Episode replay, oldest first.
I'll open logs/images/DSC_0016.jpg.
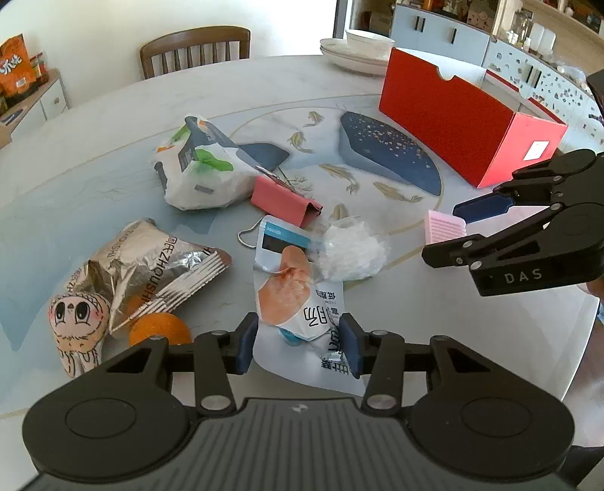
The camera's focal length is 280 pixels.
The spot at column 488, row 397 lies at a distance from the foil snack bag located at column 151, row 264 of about seventeen centimetres.
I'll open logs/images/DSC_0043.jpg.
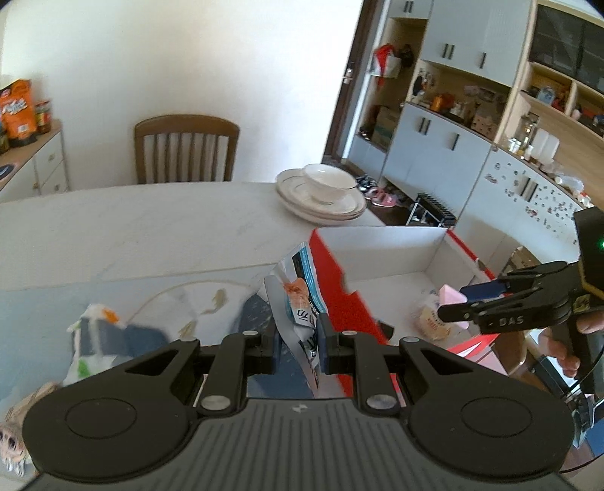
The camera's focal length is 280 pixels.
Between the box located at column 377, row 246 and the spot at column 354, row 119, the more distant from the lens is the spot at column 354, row 119.
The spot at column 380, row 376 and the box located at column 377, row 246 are thirty-eight centimetres apart.
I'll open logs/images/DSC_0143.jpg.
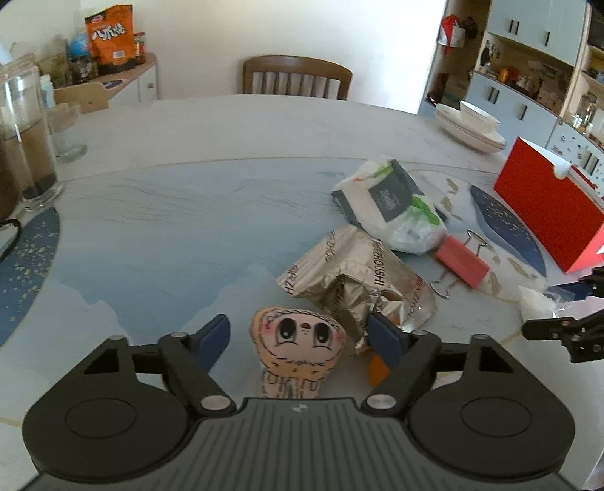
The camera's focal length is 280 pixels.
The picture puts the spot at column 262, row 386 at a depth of fifteen centimetres.
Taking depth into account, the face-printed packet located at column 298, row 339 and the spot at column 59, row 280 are twenty centimetres apart.
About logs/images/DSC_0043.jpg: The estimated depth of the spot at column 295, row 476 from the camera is four centimetres.
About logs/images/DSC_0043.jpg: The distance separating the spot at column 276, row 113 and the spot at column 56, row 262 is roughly one hundred twelve centimetres.
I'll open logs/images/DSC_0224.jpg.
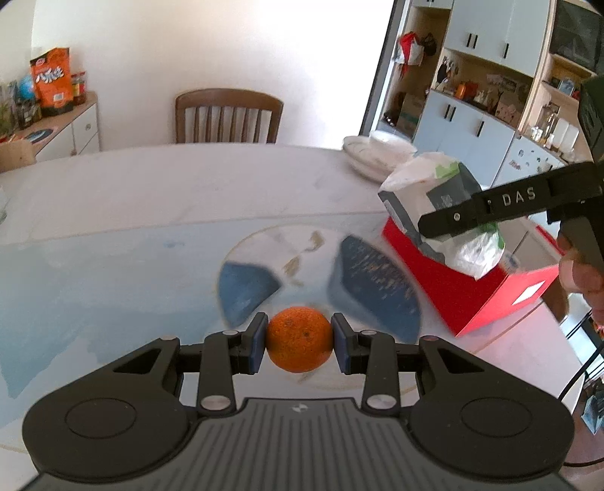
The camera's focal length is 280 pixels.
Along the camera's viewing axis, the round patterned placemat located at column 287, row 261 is thirty-five centimetres out.
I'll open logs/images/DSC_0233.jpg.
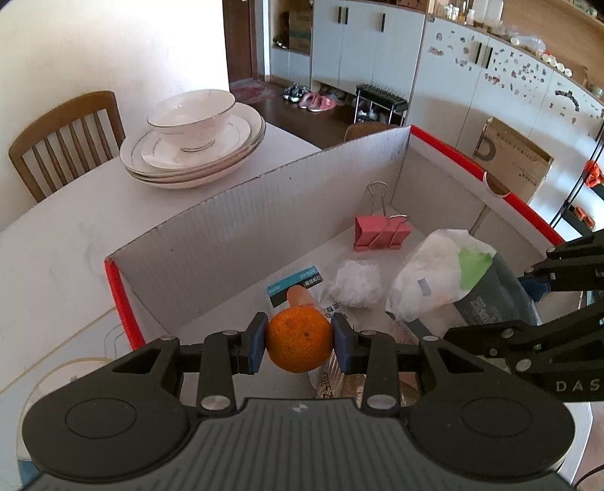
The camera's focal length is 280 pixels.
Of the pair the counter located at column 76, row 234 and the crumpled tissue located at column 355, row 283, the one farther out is the counter.
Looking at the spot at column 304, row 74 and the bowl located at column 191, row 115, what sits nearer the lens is the bowl located at column 191, row 115.
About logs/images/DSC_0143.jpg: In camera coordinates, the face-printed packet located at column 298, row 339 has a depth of fourteen centimetres.
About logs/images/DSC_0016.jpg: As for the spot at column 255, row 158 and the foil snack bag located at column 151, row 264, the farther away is the spot at column 255, row 158.
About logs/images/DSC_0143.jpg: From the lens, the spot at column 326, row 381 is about sixteen centimetres away.
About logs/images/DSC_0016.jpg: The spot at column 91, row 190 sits twenty-four centimetres from the camera.
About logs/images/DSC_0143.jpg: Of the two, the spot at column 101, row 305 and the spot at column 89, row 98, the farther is the spot at column 89, row 98.
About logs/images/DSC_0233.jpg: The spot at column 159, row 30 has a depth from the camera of sixty-nine centimetres.
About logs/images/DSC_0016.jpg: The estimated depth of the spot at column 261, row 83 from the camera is forty-three centimetres.
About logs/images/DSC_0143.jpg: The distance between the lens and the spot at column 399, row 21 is ninety-three centimetres.
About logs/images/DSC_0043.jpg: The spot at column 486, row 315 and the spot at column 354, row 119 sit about three hundred sixteen centimetres from each other.
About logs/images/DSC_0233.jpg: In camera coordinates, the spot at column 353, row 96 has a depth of two hundred six centimetres.
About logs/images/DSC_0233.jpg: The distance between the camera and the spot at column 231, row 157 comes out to thirty-one centimetres.
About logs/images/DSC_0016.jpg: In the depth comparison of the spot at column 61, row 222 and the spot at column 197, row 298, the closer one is the spot at column 197, row 298.
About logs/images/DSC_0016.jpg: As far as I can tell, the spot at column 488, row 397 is five centimetres from the camera.
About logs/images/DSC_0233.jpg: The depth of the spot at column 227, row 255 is twenty-one centimetres.
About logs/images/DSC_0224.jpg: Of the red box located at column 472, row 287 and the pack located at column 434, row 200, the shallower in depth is the pack.
